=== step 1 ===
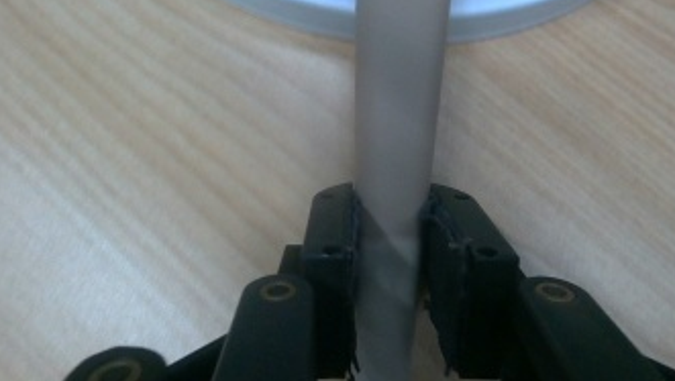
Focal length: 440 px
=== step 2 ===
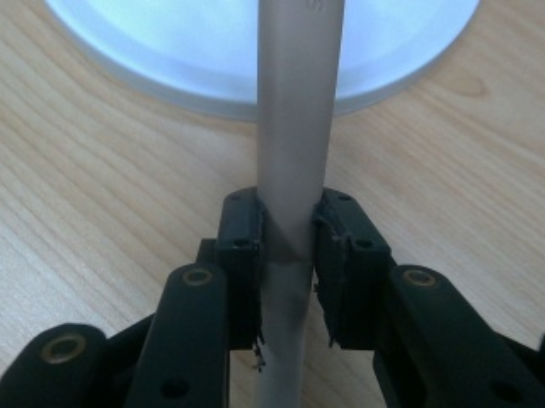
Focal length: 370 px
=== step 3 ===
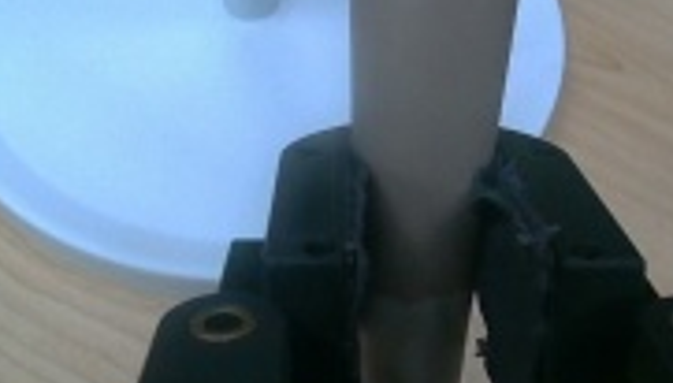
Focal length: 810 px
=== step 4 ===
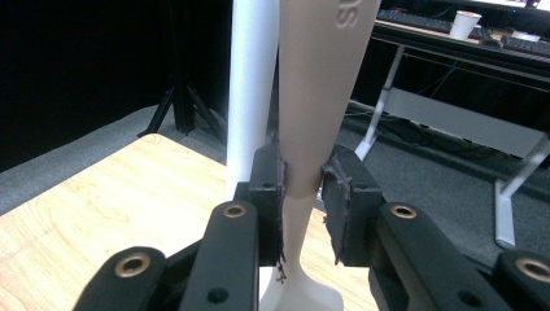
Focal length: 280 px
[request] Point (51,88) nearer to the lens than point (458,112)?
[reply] yes
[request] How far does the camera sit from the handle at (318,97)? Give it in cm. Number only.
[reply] 7.6
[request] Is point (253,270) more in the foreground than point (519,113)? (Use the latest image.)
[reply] yes
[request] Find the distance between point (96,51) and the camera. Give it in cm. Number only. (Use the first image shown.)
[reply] 12.4
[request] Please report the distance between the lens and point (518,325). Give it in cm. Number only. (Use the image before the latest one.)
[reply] 8.2
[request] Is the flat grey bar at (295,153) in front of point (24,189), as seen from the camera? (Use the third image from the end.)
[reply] yes
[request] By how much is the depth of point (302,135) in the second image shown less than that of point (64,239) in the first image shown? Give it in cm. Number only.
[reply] 3.1
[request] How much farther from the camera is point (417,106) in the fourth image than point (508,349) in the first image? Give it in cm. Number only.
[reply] 142.0
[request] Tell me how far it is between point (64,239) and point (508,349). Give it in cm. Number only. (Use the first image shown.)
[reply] 10.5
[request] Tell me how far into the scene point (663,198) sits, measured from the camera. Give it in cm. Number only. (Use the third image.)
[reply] 24.9
